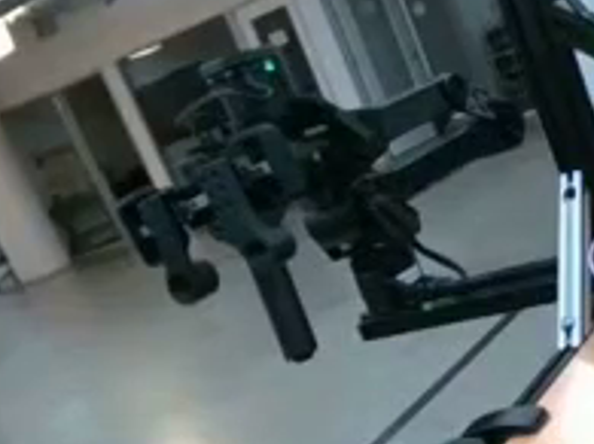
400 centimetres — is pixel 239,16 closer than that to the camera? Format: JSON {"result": false}
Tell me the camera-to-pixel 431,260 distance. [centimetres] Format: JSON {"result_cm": 96}
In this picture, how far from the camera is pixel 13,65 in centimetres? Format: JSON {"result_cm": 513}
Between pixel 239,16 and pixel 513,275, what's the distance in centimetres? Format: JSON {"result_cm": 445}
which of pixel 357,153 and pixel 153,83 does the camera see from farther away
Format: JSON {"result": "pixel 153,83"}
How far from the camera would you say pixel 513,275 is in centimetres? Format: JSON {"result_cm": 88}
